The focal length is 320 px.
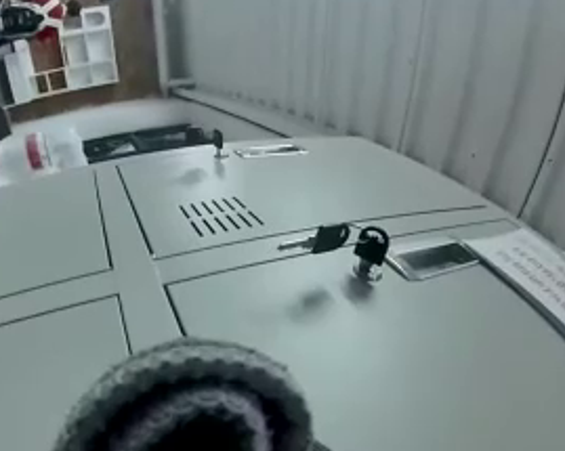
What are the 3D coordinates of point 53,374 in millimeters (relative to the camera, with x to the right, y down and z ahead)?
(-114, 71, 119)

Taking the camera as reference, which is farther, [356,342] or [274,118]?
[274,118]

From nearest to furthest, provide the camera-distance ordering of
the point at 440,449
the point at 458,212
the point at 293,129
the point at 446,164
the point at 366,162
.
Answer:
1. the point at 440,449
2. the point at 458,212
3. the point at 366,162
4. the point at 446,164
5. the point at 293,129

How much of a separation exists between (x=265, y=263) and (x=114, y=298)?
0.110 metres

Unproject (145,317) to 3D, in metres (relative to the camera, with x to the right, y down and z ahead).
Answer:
(-0.078, 0.051, 0.167)

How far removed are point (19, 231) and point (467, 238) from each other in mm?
440

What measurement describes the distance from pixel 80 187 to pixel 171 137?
3.721 metres

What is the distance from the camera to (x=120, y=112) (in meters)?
3.795

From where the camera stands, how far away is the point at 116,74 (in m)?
4.081

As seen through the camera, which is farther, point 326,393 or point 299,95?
point 299,95

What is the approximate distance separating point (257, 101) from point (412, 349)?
10.921ft

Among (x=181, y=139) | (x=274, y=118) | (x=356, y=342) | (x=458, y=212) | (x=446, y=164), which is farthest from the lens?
(x=181, y=139)

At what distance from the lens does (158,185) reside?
34.9 centimetres

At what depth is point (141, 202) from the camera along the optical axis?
0.307 meters

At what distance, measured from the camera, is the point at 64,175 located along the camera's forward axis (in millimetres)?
382

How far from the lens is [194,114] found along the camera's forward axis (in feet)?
13.511

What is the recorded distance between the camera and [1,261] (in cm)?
20.0

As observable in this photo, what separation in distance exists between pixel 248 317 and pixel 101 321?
0.289ft

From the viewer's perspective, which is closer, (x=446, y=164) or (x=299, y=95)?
(x=446, y=164)

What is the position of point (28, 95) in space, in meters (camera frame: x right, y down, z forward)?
(-3.112, -1.991, 3.434)

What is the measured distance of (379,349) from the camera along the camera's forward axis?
17.3cm

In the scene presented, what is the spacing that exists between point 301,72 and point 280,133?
1.661 ft

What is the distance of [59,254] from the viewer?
215 millimetres
